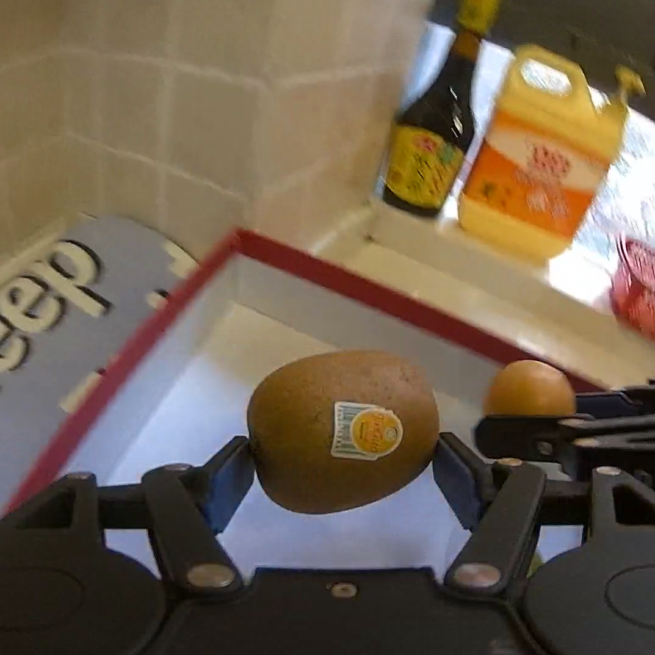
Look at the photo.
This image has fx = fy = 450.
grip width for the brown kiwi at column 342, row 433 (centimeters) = 5.8
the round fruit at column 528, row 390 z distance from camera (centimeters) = 18.0
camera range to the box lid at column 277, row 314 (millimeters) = 315
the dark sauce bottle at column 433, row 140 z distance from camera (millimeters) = 440
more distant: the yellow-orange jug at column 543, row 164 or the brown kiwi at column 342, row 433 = yellow-orange jug
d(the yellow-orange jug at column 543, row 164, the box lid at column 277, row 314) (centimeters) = 32.1
